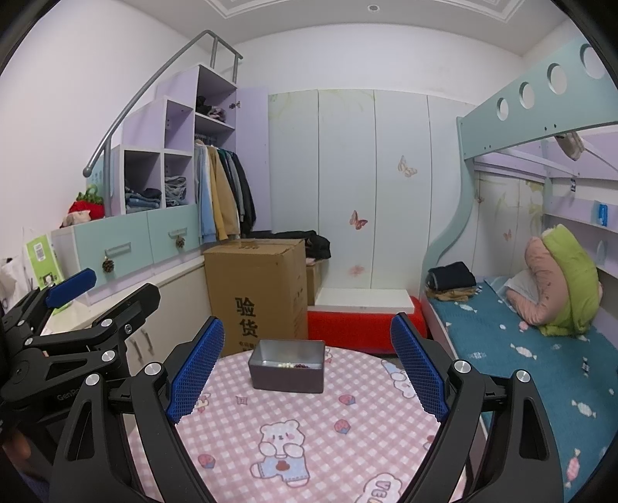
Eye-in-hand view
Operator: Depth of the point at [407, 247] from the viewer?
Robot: Approx. 1.59 m
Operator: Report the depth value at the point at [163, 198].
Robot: Approx. 0.96 m
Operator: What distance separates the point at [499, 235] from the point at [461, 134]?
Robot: Approx. 0.80 m
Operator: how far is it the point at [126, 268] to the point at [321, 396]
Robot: Approx. 0.86 m
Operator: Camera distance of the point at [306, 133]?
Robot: Approx. 1.54 m
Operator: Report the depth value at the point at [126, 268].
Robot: Approx. 0.77 m
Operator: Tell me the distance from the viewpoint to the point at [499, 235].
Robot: Approx. 1.36 m
